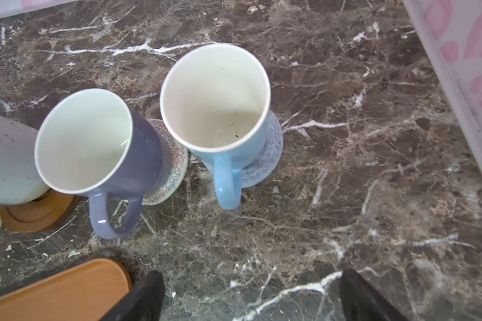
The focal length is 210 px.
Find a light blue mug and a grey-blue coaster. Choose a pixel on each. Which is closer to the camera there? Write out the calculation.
Light blue mug: pixel (216, 85), depth ~ 19.7 cm
Grey-blue coaster: pixel (256, 171), depth ~ 24.2 cm
Compare the depths: 19.7 < 24.2
Closer to the camera: light blue mug
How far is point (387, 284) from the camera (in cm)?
20.9
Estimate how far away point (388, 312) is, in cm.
6.6
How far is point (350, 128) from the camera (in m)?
0.252
